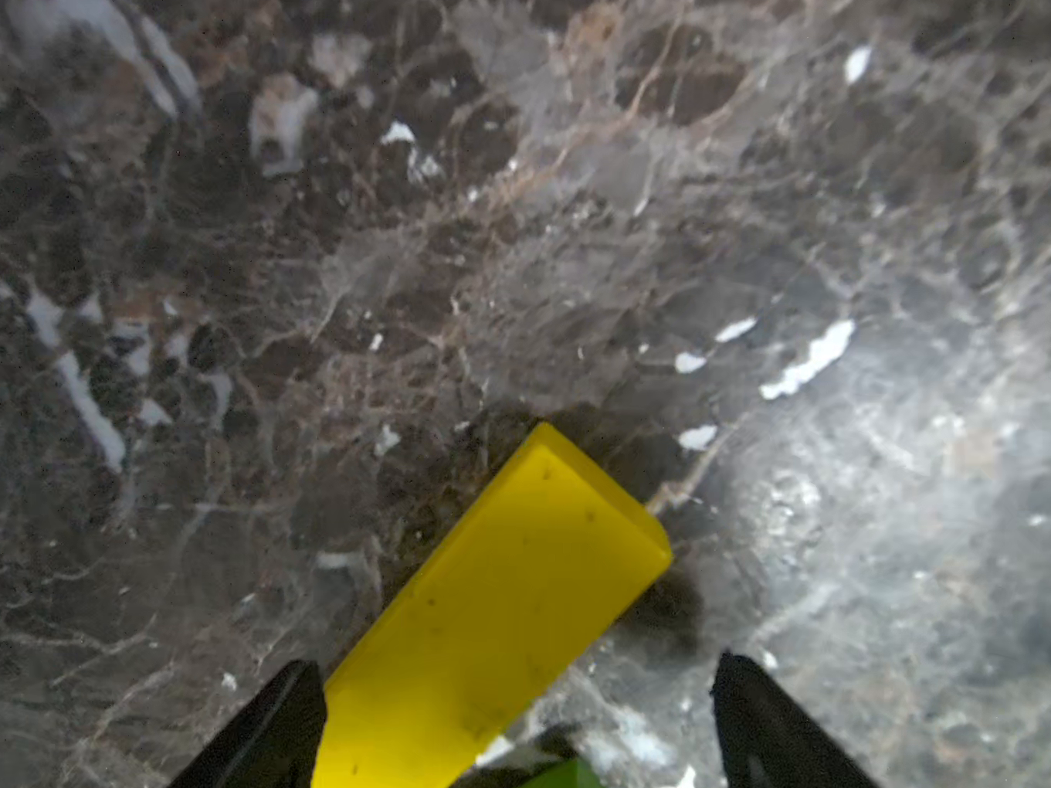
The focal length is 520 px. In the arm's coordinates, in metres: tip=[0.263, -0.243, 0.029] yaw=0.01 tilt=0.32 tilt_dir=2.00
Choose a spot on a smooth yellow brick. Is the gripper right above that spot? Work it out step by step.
Smooth yellow brick: at (486, 633)
Where the gripper would land: (510, 679)
Offset right in the picture ≈ -0.004 m
Offset up in the picture ≈ 0.010 m
Picture right, in the arm's axes = (cos(yaw), sin(yaw)) = (cos(0.01), sin(0.01)) = (1.000, 0.010)
Picture up, in the arm's axes = (-sin(yaw), cos(yaw)) = (-0.010, 1.000)
Move = offset right * picture right + offset up * picture up = -0.004 * (1.000, 0.010) + 0.010 * (-0.010, 1.000) = (-0.004, 0.010) m
Target = tip + move = (0.263, -0.243) + (-0.004, 0.010) = (0.259, -0.233) m
Distance to move = sqrt((-0.004)^2 + 0.010^2) = 0.011 m
Lined up (within 0.02 m)? 0.011 < 0.02, so yes
